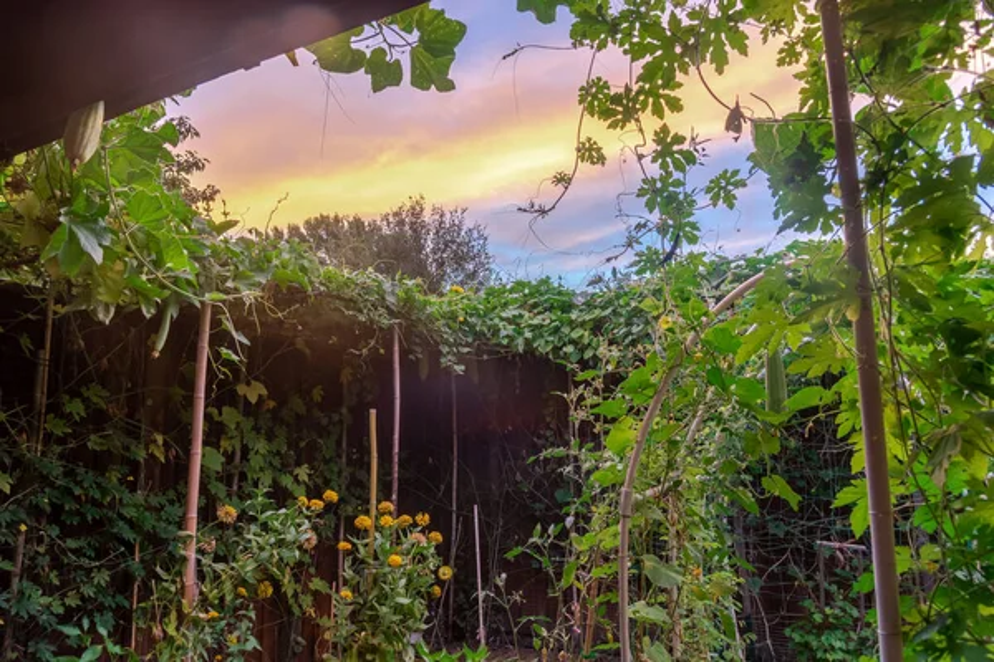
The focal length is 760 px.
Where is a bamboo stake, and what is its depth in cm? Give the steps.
Location: (196, 460)
Edge pixels: (186, 606), (206, 302)
Apparent size = √((206 − 186)² + (606 − 302)²) = 305 px
True size ≈ 135.0 cm
Distance from the camera = focal length × true size ÷ apparent size = 760 × 135.0 ÷ 305 = 336.4 cm
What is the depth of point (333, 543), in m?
4.87
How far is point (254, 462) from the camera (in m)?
4.36
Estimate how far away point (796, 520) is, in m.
5.10
